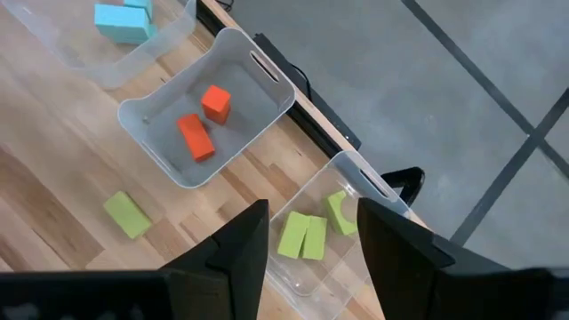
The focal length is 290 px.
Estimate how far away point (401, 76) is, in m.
1.569
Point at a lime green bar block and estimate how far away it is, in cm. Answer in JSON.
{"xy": [129, 217], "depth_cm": 38.8}
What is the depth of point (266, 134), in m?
0.460
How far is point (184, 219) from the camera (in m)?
0.416
